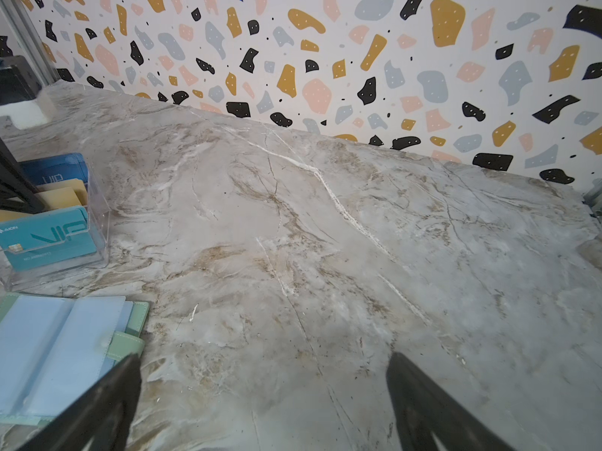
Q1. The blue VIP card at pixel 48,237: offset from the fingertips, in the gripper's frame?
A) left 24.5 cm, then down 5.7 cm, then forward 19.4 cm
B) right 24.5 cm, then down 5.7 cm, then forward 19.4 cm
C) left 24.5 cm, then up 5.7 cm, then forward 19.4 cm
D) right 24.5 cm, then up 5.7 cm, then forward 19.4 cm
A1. A)

